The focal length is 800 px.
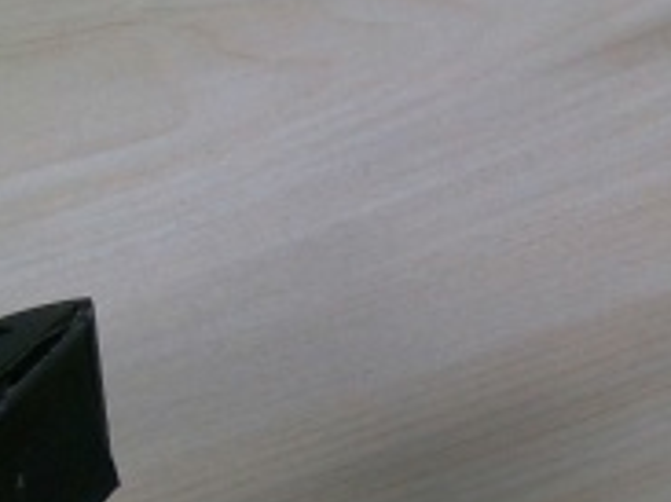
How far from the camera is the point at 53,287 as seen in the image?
0.166 m

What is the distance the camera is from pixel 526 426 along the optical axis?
148 mm

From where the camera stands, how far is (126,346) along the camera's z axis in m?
0.160

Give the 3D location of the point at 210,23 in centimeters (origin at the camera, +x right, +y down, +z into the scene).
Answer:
(-2.7, -5.0, 18.2)

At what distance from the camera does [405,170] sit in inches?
6.56

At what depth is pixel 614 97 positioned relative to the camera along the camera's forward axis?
168 millimetres

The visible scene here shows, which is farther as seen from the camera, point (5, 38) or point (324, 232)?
point (5, 38)

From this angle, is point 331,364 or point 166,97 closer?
point 331,364

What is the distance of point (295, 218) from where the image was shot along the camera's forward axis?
0.543 feet

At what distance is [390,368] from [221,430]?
0.034 m

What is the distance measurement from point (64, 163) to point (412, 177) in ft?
0.239

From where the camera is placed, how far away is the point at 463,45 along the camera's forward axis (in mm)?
175

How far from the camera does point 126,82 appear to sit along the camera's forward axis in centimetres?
17.9

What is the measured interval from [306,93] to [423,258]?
1.76 inches

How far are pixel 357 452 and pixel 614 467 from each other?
4.9 cm

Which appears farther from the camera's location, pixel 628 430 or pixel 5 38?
pixel 5 38

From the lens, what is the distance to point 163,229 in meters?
0.167

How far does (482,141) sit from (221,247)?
0.058 meters

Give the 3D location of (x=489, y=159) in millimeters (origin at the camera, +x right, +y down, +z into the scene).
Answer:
(33, -19, 166)

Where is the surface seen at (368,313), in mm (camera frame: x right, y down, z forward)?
(7, 12, 158)

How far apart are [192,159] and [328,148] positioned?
1.12 inches
